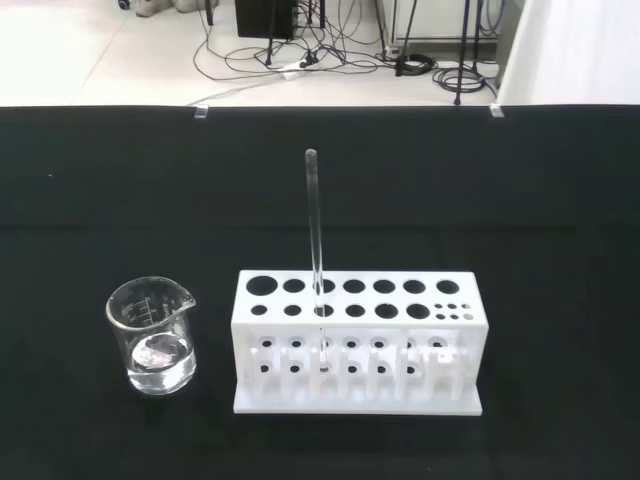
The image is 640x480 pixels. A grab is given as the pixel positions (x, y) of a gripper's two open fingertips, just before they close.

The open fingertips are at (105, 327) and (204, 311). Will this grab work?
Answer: Yes

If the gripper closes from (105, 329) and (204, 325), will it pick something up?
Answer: Yes

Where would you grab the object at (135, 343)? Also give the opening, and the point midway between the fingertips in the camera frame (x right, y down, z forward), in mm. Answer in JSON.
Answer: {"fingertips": [[104, 337], [203, 310]], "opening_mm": 90, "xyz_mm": [-154, 76, 565]}

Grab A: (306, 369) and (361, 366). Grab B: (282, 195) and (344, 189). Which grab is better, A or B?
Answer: B

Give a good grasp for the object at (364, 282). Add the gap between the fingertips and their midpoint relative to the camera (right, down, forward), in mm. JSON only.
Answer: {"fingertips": [[290, 176], [344, 187]], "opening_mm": 46, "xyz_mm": [-4, -47, 482]}

